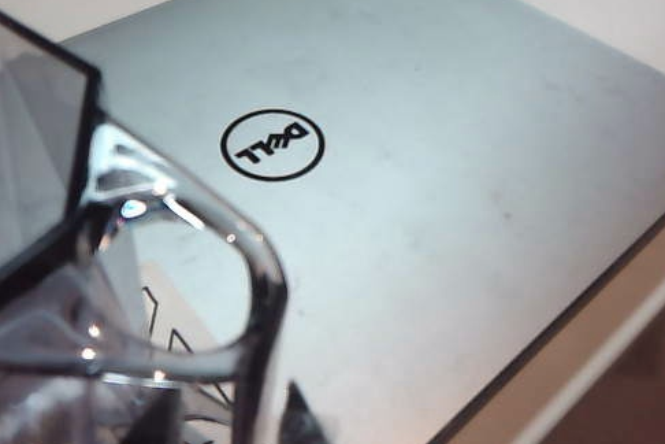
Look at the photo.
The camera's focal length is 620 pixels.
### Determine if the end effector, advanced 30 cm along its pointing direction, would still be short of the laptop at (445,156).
no

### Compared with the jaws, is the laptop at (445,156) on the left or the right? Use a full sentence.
Relative to the end effector, the laptop at (445,156) falls on the right.

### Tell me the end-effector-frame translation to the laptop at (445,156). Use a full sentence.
It's 6.5 cm to the right, 3.5 cm down and 14.4 cm forward in the gripper's frame.

